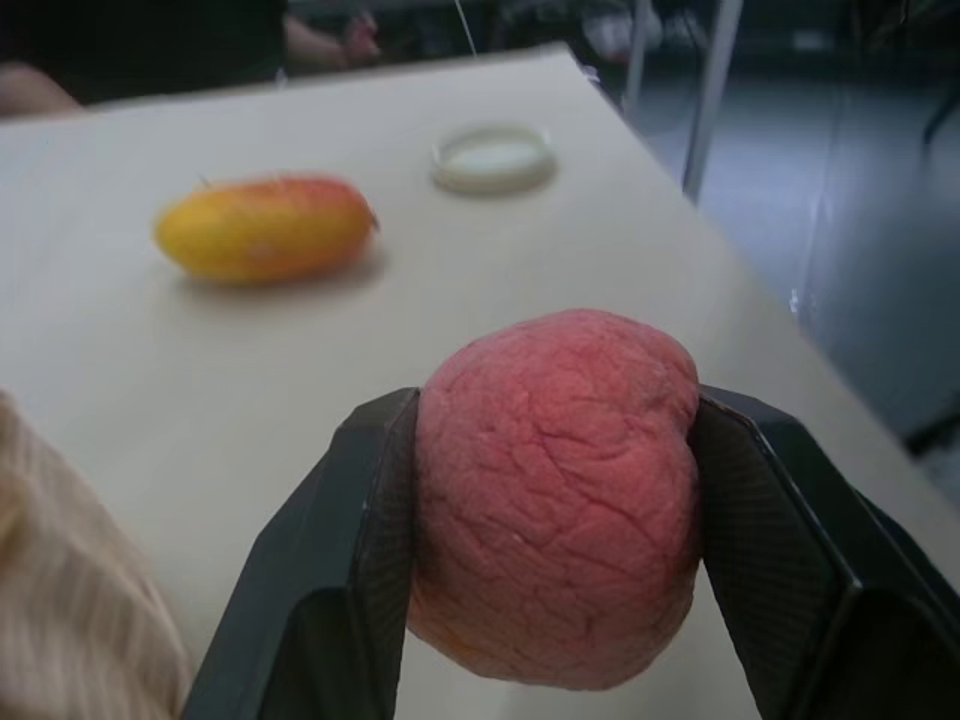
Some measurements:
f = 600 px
How about the mango, does it exceed 100 millimetres across? Answer: no
Roughly how far is the mango at column 288, row 225 from the white lid at column 491, row 158 in the actual scene (millimeters)? Answer: 172 millimetres
Which has the larger distance to the camera, the mango or the white lid? Answer: the white lid
The mango length (millimeters)? Answer: 113 millimetres
